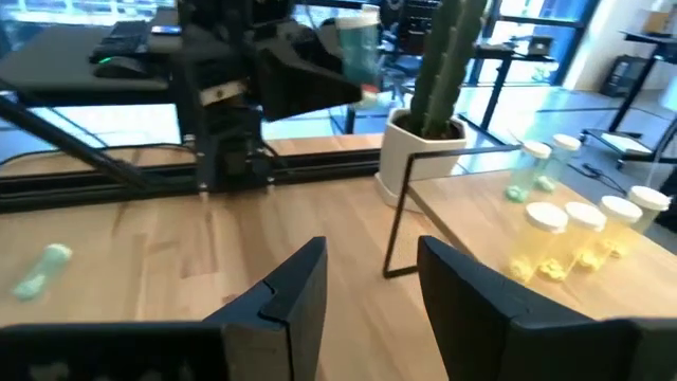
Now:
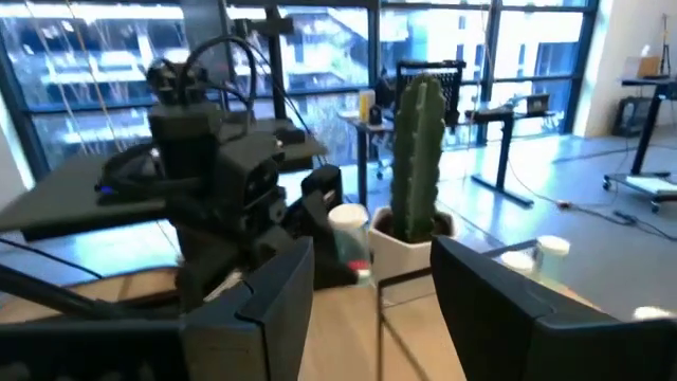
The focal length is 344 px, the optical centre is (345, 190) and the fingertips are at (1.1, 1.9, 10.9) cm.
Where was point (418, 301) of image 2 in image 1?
[439, 180]
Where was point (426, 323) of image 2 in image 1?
[447, 198]
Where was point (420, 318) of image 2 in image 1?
[442, 193]
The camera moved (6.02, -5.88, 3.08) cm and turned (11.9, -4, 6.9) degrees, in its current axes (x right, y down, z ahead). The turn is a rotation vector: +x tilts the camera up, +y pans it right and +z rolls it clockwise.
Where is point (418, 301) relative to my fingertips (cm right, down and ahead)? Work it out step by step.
In image 1: (439, 180)
Lens distortion: small
Corrected for the turn = (439, 180) rotated by (-11.9, 4, -6.9) degrees = (469, 239)
Shift in y = 239 - 301 = -62 px
Pixels from centre = 239 - 190 = 49 px
Depth = (focal length · move down - pixels from centre · move ahead) / shift = (344 · (-5.88) - 49 · 3.08) / (-62) = (-2022.72 - 150.92) / (-62) = -2173.64 / (-62) = 35.1 cm
Right of the camera = (x - centre x) · depth / focal length = (418 - 345) · 35.1 / 344 = 7.4 cm
Down from the camera = (y - centre y) · depth / focal length = (301 - 190) · 35.1 / 344 = 11.3 cm
Offset = (right, down, depth) - fingertips = (7.4, 11.3, 35.1) - (1.1, 1.9, 10.9) = (6.3, 9.4, 24.2) cm
Between the fingers? no
